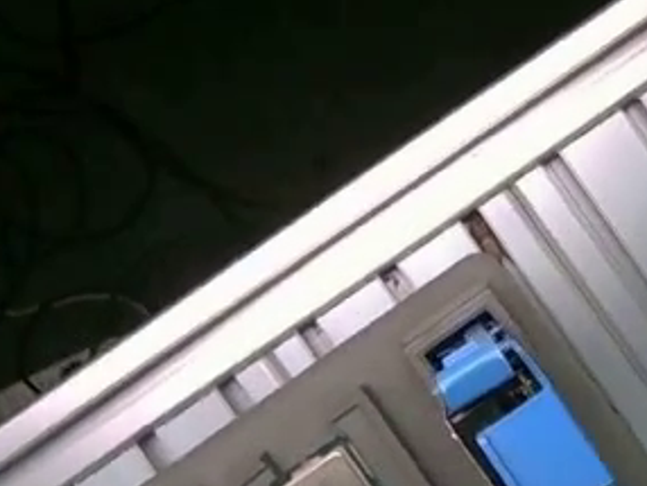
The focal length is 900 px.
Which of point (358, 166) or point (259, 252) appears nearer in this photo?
point (259, 252)

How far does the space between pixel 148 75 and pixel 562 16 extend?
565 mm

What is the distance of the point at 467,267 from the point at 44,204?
39.98 inches

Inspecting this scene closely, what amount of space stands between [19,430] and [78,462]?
0.03 meters

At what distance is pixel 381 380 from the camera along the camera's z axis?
1.166 feet

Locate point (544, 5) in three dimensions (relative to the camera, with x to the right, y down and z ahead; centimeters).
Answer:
(29.7, -32.1, 117.2)

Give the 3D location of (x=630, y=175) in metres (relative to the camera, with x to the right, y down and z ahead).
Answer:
(0.124, -0.028, 0.350)

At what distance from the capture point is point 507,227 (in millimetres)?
357

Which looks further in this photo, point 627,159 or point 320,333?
point 320,333

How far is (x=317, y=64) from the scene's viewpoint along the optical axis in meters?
1.21

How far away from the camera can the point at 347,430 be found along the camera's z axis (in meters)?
0.35

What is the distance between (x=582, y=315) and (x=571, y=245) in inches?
1.13

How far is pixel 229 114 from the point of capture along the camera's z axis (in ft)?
4.04

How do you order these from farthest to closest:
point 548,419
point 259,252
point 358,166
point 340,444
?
point 358,166 > point 259,252 > point 340,444 > point 548,419

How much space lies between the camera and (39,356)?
1.27 meters

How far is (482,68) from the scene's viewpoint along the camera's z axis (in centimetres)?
118.3

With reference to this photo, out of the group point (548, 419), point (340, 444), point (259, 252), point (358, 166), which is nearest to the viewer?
point (548, 419)

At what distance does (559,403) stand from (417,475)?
0.15 meters

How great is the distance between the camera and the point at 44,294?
1270mm

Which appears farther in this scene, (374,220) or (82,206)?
(82,206)

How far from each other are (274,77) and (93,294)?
38.0 cm

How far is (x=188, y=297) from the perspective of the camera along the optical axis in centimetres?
37.5

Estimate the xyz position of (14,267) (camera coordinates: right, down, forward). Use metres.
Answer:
(-0.410, 0.033, 1.277)
